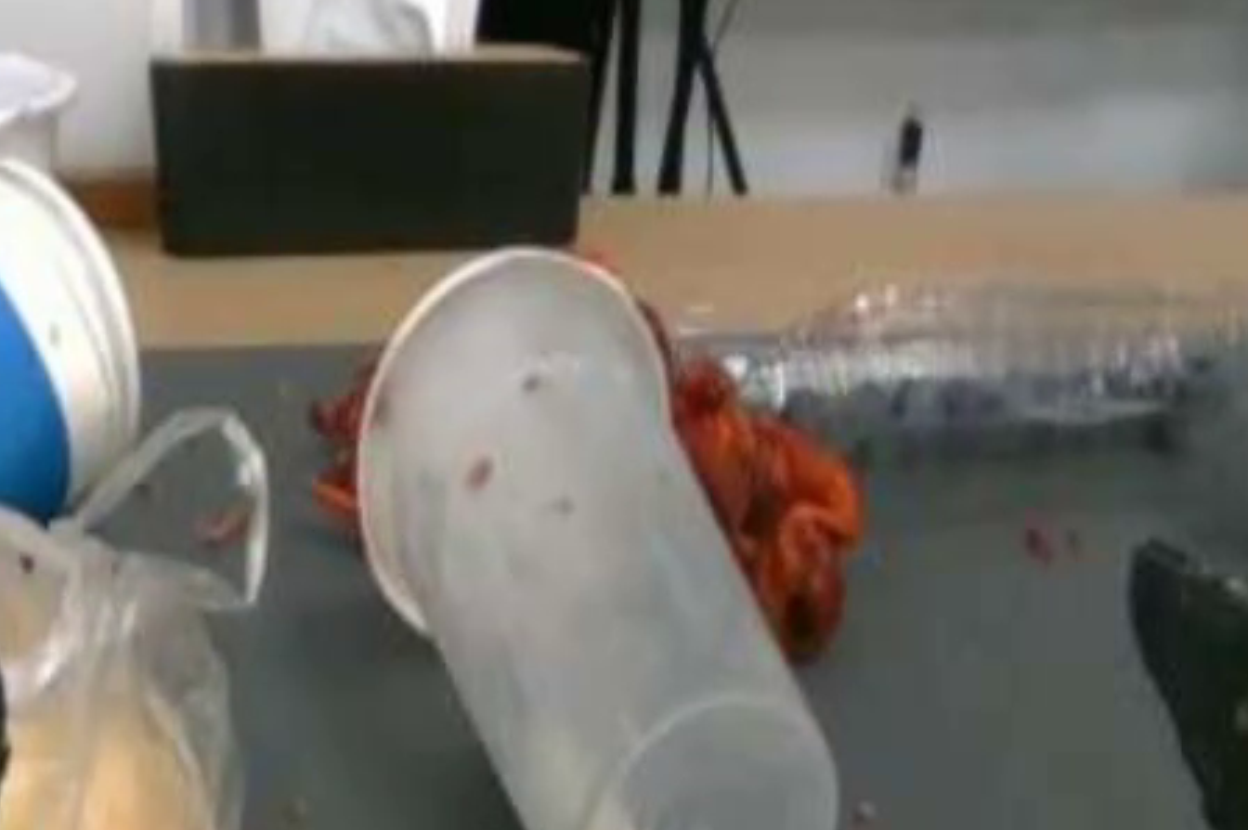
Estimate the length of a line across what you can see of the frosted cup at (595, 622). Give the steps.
Real span ≈ 6.4 cm
Endpoints: (456, 682), (733, 563)
Span in pixels = sqrt((733 - 456)^2 + (682 - 563)^2) = 301 px
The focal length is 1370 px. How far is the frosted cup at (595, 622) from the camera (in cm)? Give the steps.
Depth = focal length * real span / span in pixels = 1370 * 6.4 / 301 = 29.1 cm
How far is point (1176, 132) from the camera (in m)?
3.002
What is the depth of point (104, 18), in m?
0.756
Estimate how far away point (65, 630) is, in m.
0.241
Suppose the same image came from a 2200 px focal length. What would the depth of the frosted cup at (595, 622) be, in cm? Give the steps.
Depth = focal length * real span / span in pixels = 2200 * 6.4 / 301 = 46.8 cm
